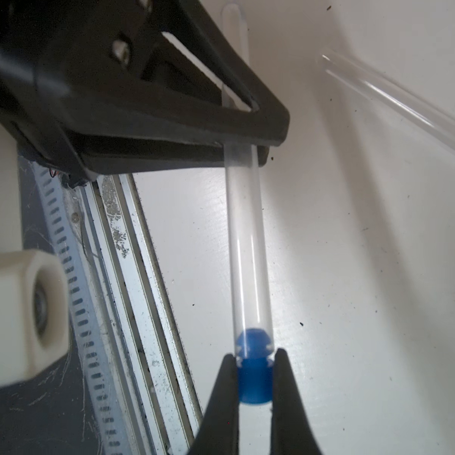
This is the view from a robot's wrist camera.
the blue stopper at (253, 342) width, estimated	1.2 cm
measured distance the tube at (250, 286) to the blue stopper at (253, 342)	1.8 cm
